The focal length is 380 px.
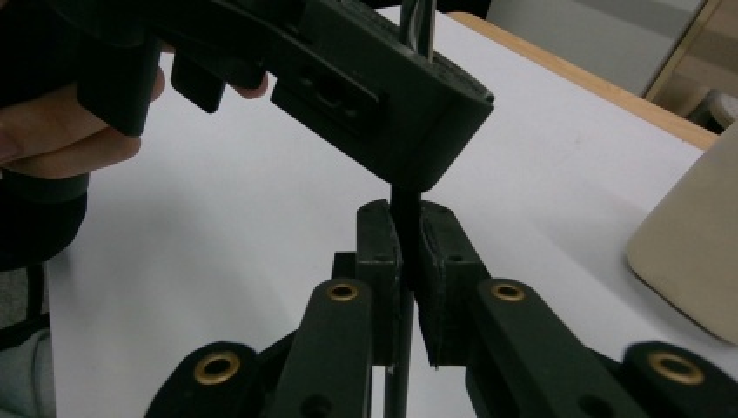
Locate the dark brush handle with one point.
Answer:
[404, 204]

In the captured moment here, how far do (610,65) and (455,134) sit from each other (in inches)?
60.80

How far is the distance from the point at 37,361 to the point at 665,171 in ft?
1.645

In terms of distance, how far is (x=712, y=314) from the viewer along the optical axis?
0.663 feet

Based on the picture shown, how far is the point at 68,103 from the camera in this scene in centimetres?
13.6

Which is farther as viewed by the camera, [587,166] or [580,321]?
[587,166]

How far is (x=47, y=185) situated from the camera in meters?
0.159

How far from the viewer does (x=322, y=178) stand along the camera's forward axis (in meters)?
0.281

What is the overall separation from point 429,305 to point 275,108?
29.7 centimetres

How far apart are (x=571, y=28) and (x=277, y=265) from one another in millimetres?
1528

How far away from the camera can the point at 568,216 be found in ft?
0.891

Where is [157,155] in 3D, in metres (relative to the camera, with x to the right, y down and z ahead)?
(-0.159, -0.041, 0.285)

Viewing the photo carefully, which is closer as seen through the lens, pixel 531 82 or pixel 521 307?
pixel 521 307

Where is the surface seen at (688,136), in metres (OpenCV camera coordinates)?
(0.338, -0.077, 0.395)

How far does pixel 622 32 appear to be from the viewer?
1.233m

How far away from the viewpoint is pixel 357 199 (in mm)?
269

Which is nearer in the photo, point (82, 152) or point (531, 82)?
point (82, 152)

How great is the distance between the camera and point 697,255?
19.8 centimetres
